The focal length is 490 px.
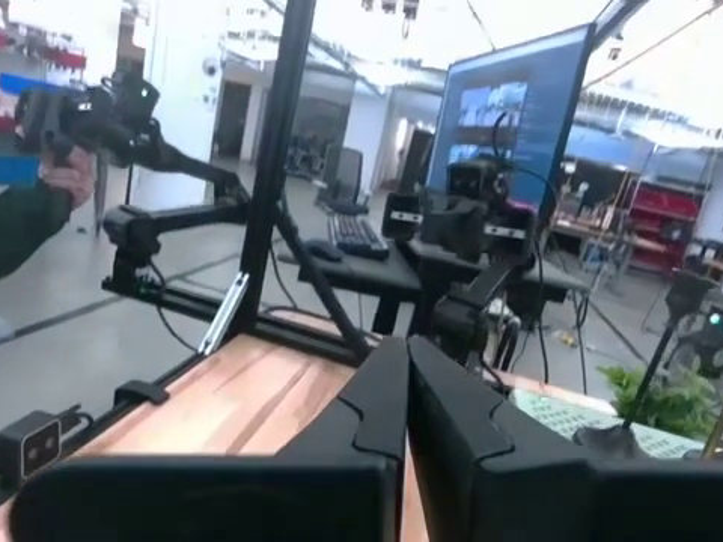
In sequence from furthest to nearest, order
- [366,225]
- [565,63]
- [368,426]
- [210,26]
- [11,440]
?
[210,26], [366,225], [565,63], [11,440], [368,426]

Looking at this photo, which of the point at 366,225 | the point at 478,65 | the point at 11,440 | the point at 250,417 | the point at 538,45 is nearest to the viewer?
the point at 11,440

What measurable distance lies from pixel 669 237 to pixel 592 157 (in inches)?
41.66

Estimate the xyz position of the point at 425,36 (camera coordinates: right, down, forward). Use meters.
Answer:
(0.582, -2.140, 4.459)

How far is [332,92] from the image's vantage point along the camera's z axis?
463.3cm

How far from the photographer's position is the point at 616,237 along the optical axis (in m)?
4.65

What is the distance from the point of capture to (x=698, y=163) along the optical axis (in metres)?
4.42

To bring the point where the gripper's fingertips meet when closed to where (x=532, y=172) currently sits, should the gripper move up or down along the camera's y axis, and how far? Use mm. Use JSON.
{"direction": "up", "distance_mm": 228}

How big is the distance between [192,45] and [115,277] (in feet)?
10.40

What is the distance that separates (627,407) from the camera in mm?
666

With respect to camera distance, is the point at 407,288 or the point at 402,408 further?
the point at 407,288

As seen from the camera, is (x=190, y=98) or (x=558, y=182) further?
(x=190, y=98)

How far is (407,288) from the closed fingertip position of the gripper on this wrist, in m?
1.06

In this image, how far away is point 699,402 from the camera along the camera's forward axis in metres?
0.65

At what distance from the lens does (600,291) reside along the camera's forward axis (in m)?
4.74

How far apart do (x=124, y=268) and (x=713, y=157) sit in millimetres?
5137

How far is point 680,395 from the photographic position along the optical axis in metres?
0.66

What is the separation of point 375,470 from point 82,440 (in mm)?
573

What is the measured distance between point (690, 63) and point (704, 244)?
1.64m

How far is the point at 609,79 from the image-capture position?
4.39m

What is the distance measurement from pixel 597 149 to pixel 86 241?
442.5 centimetres

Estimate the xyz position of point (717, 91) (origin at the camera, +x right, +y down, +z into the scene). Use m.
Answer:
(3.144, -1.589, 4.286)

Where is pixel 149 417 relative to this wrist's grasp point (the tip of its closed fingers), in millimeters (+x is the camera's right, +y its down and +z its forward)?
(-258, 152, 456)

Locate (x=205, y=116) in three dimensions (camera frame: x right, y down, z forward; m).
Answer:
(-1.167, -1.153, 3.643)

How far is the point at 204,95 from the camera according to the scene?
3600 millimetres

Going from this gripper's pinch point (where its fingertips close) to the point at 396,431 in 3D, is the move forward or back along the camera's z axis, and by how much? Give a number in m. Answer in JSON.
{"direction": "back", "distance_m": 0.044}

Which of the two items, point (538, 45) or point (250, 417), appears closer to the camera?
point (250, 417)
